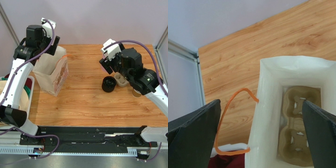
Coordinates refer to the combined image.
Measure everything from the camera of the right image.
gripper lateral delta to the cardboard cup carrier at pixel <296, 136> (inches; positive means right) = 3.8
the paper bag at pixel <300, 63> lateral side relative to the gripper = right
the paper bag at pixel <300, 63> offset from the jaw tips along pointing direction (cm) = 9.4
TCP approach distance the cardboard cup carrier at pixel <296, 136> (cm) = 8.0
